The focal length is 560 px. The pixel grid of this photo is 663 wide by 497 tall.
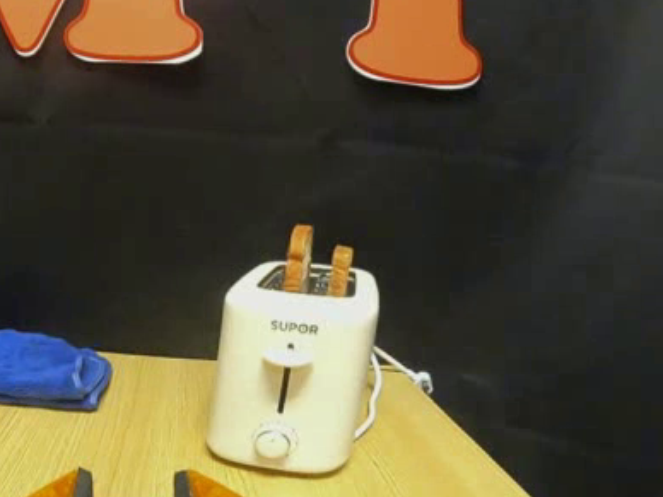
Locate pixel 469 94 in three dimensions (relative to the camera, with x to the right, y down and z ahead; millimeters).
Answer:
(161, -181, 568)

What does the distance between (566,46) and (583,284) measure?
0.302 meters

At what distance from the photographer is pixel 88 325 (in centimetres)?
63.7

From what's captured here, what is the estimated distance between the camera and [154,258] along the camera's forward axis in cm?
61.9

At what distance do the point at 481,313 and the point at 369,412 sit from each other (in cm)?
19.1

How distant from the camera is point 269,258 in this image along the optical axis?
626 millimetres

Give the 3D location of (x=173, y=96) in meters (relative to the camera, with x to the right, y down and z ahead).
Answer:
(-0.165, -0.190, 0.562)

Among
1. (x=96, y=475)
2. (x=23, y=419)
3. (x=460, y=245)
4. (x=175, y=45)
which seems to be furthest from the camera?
(x=460, y=245)

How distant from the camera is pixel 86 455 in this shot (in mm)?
415

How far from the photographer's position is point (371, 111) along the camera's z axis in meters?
0.573

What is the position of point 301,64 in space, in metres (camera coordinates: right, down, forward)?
(-0.021, -0.220, 0.558)

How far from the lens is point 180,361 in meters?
0.674

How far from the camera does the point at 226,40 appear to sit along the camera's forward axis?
0.546 m

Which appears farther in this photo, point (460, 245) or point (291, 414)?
point (460, 245)

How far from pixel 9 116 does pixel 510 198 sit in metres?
0.592

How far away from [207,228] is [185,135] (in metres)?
0.121

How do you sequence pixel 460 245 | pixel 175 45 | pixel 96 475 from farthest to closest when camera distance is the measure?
pixel 460 245, pixel 175 45, pixel 96 475

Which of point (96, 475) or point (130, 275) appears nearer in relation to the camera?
point (96, 475)

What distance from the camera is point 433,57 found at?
55.4 cm

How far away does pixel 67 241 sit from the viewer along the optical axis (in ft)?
1.967

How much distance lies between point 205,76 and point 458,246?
0.350 metres

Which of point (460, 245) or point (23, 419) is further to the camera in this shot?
point (460, 245)

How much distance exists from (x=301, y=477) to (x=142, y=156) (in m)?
0.416
